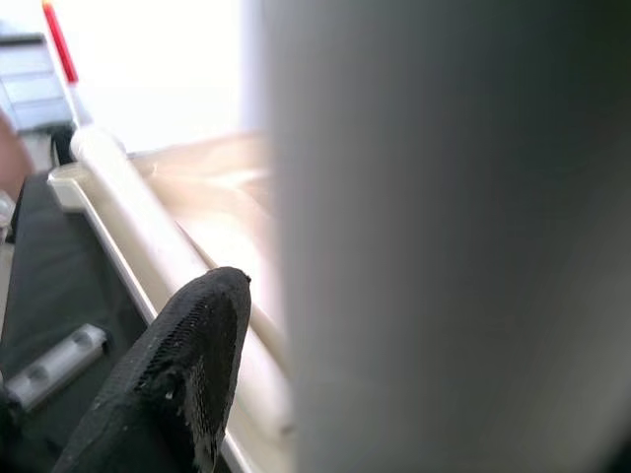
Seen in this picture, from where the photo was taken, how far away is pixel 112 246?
1.007ft

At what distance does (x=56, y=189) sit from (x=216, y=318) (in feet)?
1.413

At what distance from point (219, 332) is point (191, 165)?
0.430 meters

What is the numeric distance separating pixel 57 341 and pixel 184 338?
0.251 m

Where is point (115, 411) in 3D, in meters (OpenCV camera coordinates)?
(-0.032, 0.029, 0.063)

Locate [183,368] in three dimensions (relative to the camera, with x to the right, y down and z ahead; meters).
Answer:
(-0.020, 0.021, 0.060)

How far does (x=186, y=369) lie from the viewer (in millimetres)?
61

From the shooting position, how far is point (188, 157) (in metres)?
0.482

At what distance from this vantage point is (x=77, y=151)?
1.306ft

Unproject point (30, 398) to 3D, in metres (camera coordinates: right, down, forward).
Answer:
(-0.162, 0.094, 0.226)

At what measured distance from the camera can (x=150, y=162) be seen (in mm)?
467

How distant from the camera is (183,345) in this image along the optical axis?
0.207ft

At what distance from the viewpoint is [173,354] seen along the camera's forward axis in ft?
0.204

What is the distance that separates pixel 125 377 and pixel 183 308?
0.61 inches

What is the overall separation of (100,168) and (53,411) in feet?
0.711

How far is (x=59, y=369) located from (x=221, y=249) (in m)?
0.128

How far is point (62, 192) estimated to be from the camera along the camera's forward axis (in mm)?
414

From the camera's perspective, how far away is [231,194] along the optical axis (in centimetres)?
35.8
